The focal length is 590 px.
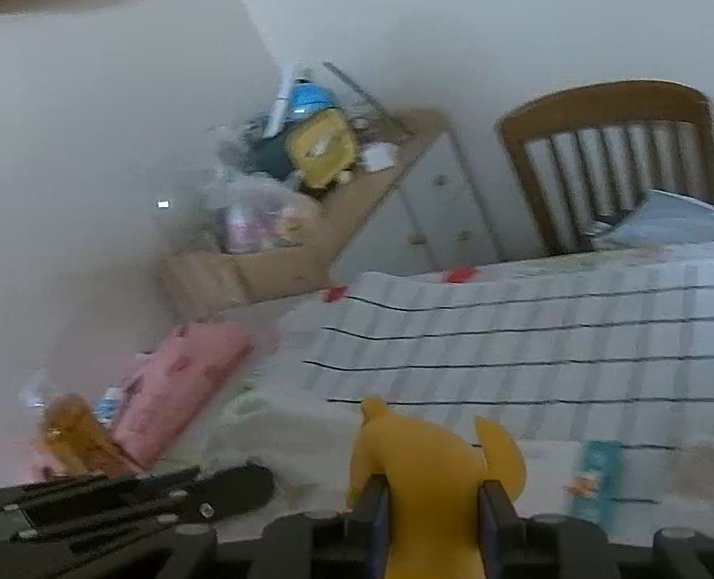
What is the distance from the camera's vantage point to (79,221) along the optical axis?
3.014ft

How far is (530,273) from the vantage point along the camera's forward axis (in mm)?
627

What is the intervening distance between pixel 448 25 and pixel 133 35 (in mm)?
638

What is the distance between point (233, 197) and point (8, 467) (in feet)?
1.790

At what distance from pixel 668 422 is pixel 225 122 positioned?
1.084 metres

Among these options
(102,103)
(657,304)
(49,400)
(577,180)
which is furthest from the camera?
(577,180)

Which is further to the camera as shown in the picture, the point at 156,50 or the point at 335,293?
the point at 156,50

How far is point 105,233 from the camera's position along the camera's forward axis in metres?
0.958

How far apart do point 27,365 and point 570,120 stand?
1057mm

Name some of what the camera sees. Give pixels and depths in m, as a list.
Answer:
- yellow soft toy (430, 471): 0.133 m

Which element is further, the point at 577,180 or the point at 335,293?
the point at 577,180

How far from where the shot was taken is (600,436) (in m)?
0.398

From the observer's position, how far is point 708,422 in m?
0.358

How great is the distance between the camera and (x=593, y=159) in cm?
114.9

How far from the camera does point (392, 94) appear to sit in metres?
1.298

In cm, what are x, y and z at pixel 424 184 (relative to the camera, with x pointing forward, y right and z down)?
(114.2, 12.8, -20.7)

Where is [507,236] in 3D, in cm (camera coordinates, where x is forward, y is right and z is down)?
(138.0, 35.5, -13.0)

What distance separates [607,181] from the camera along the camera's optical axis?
1.121 metres
